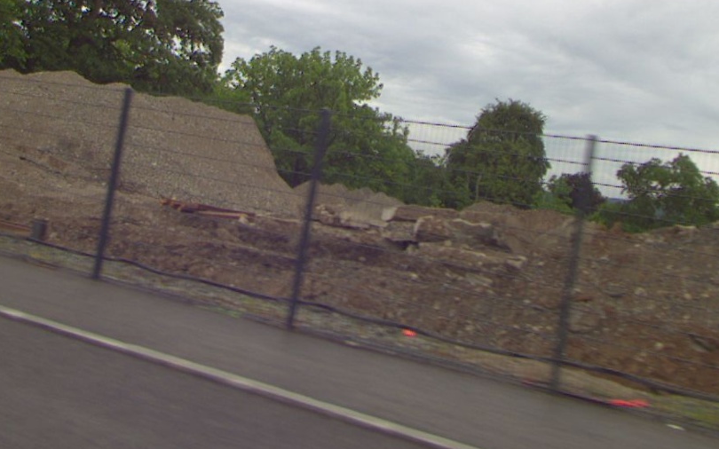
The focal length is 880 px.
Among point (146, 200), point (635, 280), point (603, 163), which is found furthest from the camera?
point (146, 200)

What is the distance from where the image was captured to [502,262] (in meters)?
20.7

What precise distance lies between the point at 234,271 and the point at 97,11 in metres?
42.5

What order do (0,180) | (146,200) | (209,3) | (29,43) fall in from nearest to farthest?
1. (0,180)
2. (146,200)
3. (29,43)
4. (209,3)

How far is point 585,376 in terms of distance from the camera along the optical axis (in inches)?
548

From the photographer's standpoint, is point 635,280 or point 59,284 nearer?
point 59,284

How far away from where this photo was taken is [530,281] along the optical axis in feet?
66.5

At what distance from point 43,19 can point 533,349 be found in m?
44.2

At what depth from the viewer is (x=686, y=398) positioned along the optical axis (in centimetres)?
1336

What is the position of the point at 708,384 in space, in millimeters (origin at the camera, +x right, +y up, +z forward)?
(4999, -2206, 13536)

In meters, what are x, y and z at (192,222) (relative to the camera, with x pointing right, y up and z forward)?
(-4.47, 0.06, 23.05)

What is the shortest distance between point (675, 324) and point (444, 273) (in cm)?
555

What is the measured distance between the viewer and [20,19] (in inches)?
1914

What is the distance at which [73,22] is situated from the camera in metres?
51.2

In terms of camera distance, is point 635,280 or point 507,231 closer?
point 635,280

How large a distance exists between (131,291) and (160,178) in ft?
90.3

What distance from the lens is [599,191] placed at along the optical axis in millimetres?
7386

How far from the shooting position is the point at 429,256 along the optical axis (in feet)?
70.1

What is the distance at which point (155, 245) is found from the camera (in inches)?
708

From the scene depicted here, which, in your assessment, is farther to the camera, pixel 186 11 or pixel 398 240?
pixel 186 11

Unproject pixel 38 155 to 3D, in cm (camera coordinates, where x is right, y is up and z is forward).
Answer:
(-1156, 234, 3043)

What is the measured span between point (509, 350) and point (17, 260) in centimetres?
800

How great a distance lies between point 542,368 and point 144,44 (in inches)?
1691
